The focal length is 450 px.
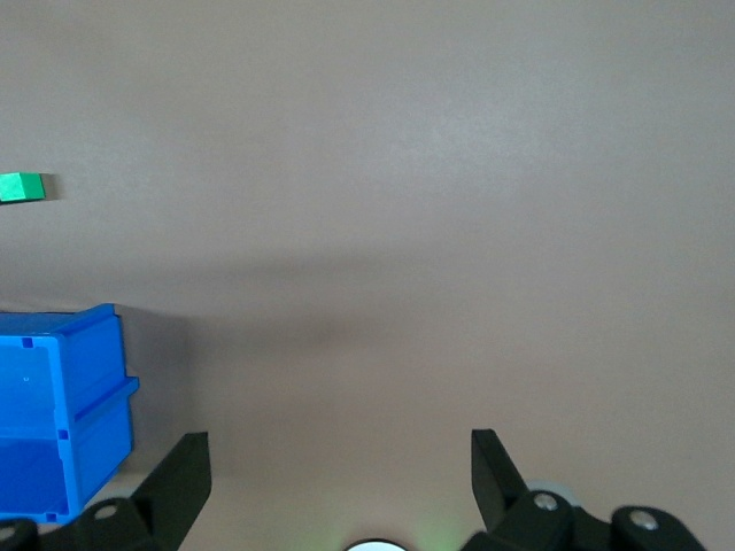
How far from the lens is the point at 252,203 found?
2.005ft

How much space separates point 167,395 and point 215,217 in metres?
0.288

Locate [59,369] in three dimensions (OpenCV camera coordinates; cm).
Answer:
(-37.3, 11.0, 52.7)

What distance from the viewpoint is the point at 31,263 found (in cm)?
64.9

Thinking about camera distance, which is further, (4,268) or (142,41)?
(4,268)

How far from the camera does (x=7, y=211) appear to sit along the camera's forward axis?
636 mm

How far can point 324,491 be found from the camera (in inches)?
27.31

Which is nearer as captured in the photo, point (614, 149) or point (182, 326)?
point (614, 149)

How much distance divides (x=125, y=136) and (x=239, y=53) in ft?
0.636

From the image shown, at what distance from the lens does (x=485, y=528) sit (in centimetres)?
68.7

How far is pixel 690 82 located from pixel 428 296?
42.2 centimetres

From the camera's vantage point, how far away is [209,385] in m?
0.670

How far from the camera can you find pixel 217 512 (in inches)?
28.10

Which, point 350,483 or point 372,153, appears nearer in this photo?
point 372,153

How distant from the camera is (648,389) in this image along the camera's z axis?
62.8 centimetres

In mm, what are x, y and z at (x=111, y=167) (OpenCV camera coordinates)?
(-359, -154, 613)

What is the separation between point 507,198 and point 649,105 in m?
0.207

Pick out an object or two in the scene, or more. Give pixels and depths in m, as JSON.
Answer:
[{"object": "green cube", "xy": [21, 185], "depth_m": 0.580}]
